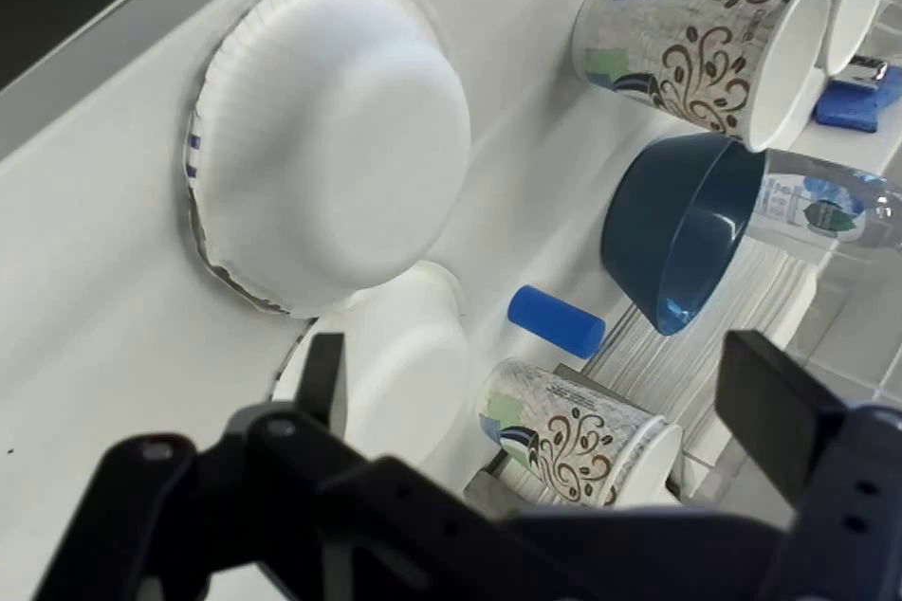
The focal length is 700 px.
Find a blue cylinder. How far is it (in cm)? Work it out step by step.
Pixel: (555, 320)
Opposite edges: (511, 301), (600, 343)
Apparent size = sqrt((600 - 511)^2 + (343 - 301)^2) = 98 px
Physical size ≈ 6.7 cm
Depth = focal length * physical size / apparent size = 700 * 6.7 / 98 = 47.9 cm
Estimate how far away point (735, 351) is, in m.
0.151
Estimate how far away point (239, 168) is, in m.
0.253
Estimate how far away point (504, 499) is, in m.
0.555
